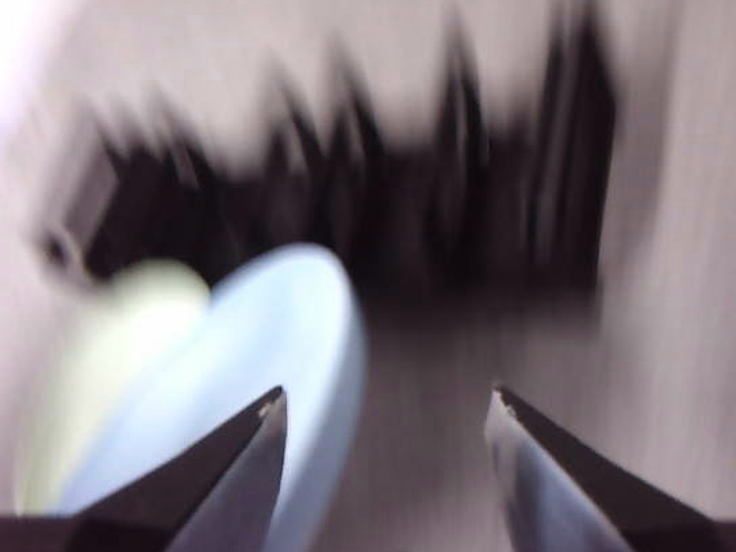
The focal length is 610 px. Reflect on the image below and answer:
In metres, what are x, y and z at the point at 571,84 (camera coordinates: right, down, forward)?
(0.088, -0.083, 0.262)

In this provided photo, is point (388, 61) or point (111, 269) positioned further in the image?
point (388, 61)

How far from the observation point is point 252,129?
0.53m

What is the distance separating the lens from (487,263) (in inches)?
12.66

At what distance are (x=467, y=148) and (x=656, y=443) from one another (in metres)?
0.18

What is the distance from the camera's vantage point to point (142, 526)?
0.236 ft

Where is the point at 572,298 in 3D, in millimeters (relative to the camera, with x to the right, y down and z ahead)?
(102, 11, 300)

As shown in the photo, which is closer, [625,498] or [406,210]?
[625,498]

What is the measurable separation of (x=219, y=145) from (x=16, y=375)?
0.908 ft

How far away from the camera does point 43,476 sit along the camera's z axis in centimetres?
45.6

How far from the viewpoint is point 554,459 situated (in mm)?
95

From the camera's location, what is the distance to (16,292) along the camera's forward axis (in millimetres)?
631

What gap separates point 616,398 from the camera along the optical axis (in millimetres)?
275

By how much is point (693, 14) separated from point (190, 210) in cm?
35.7

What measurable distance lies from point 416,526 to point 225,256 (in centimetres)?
24.7

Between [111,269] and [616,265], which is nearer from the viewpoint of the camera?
[616,265]

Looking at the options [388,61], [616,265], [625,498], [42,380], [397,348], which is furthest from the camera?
[42,380]

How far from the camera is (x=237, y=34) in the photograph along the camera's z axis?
0.61m

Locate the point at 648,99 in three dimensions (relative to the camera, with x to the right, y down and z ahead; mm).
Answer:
(152, -96, 329)

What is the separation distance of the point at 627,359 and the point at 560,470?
209 millimetres

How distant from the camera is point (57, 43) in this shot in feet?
2.82

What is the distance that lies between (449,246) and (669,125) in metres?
0.13

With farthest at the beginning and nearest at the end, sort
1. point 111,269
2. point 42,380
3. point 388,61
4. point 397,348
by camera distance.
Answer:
point 42,380
point 388,61
point 111,269
point 397,348
